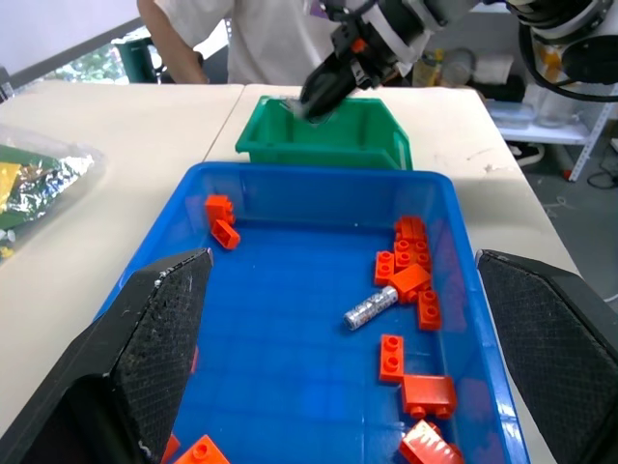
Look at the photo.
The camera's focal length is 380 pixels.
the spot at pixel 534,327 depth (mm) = 77
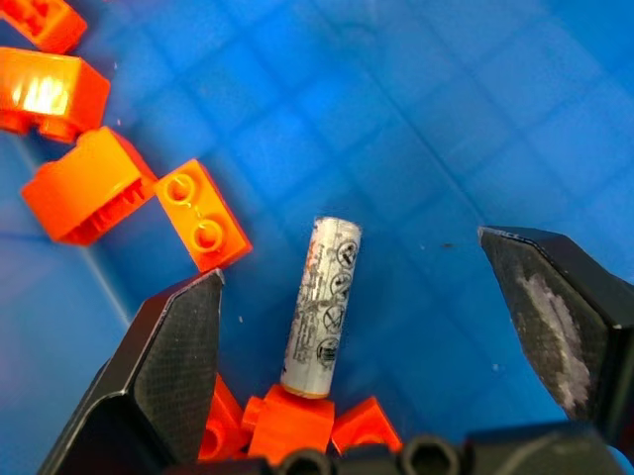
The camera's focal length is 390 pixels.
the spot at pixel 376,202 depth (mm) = 128
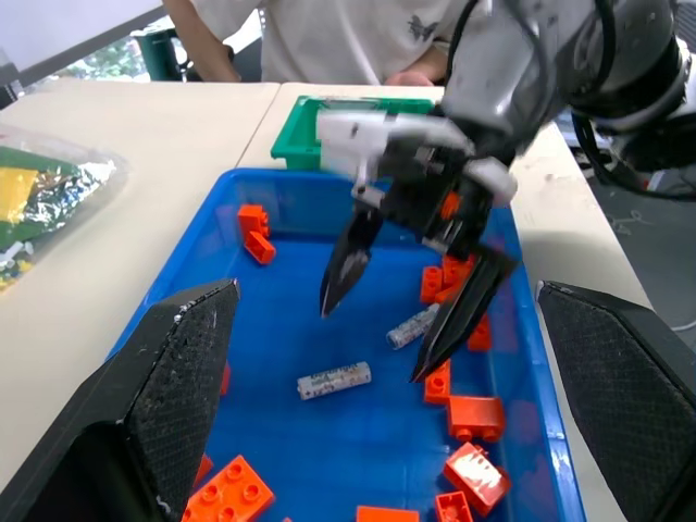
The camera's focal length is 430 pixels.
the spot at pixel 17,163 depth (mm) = 411
